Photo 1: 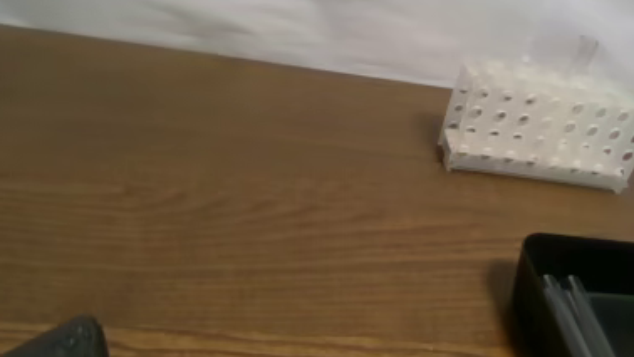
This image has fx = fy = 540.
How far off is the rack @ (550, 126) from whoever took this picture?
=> Looks like 46.5 centimetres.
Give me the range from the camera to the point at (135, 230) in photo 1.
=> It's 36.6 centimetres away.
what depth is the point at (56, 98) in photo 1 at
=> Close to 49.3 centimetres.
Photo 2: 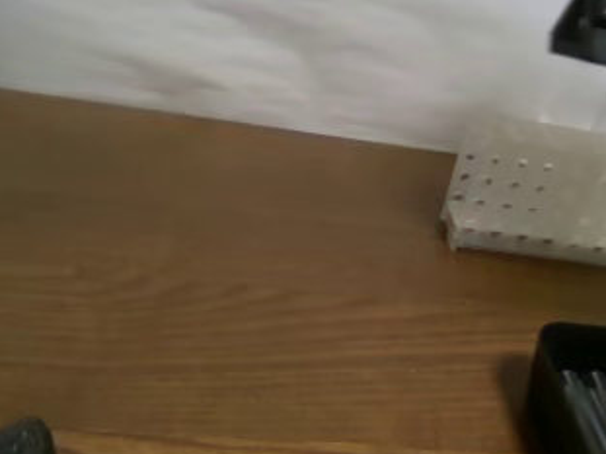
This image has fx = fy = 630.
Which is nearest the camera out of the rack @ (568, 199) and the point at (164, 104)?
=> The rack @ (568, 199) is in front.
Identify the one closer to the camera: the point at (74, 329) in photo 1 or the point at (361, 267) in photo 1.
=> The point at (74, 329) in photo 1 is closer to the camera.
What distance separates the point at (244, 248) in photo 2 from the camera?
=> The camera is 44.6 centimetres from the point at (244, 248) in photo 2.
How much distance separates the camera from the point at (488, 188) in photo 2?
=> I'd estimate 46.5 centimetres.
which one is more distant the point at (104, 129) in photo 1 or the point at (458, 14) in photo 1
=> The point at (458, 14) in photo 1, it's more distant.
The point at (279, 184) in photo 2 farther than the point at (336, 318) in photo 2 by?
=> Around 14.1 centimetres, I think.
